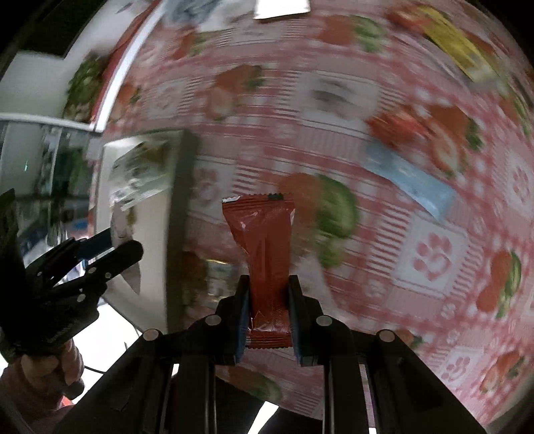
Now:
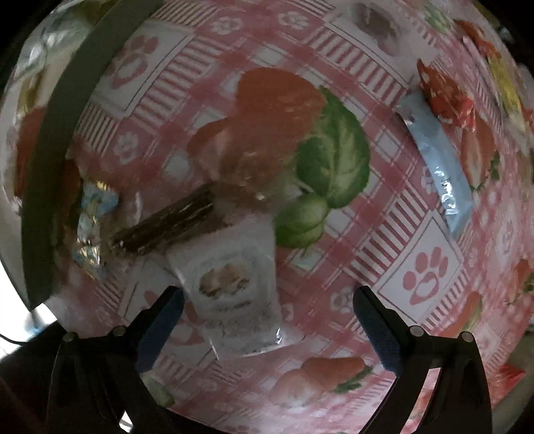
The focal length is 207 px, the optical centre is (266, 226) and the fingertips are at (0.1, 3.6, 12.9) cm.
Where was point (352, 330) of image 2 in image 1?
[388, 307]
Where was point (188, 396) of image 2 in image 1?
[293, 385]
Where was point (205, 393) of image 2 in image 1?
[304, 379]
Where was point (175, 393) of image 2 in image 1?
[283, 385]
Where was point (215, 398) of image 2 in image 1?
[311, 382]
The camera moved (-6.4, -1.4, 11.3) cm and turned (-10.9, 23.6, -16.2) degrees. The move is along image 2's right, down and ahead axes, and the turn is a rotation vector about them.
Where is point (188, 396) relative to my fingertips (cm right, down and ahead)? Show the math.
In image 1: (293, 385)
Lens distortion: too large to triangulate
Estimated depth: about 14.1 cm
Right of the camera: about -7.7 cm
Down from the camera: about 16.7 cm
Offset = (right, down, depth) - fingertips = (-7.7, 16.7, 14.1) - (0.1, 3.6, 12.9) = (-7.8, 13.1, 1.2) cm
Would closing now pinch that exact spot? no
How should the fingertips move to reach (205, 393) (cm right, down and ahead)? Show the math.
In image 1: (304, 379)
Lens distortion: too large to triangulate
Estimated depth: about 13.6 cm
Right of the camera: about -5.6 cm
Down from the camera: about 15.1 cm
Offset = (right, down, depth) - fingertips = (-5.6, 15.1, 13.6) - (0.1, 3.6, 12.9) = (-5.7, 11.5, 0.7) cm
Would closing now pinch that exact spot? no
